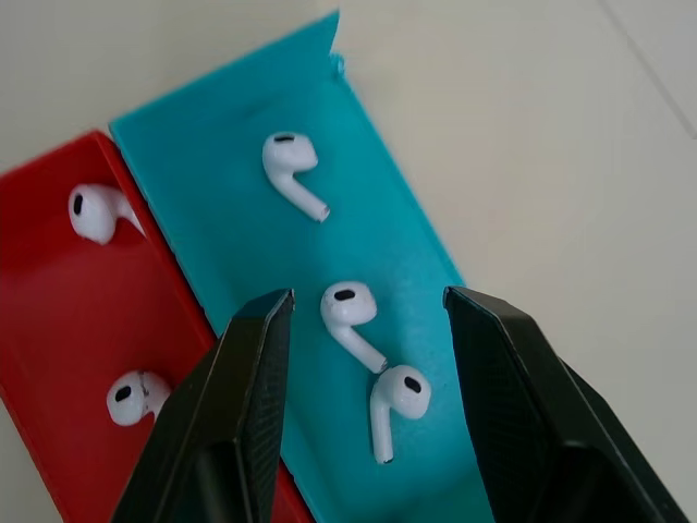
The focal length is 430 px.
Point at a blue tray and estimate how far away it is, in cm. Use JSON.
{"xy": [338, 473], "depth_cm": 16.0}
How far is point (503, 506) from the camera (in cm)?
6.9
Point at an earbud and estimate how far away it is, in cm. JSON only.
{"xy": [289, 153], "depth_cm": 15.8}
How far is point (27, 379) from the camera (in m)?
0.16
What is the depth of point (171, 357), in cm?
16.1
